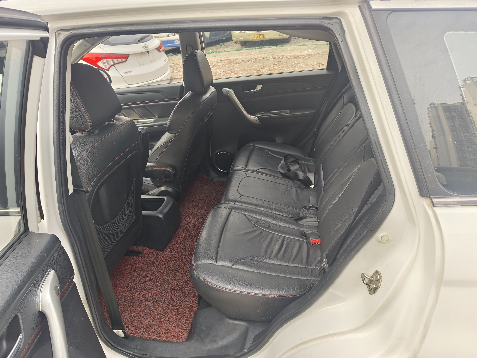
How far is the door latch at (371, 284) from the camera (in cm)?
75.3
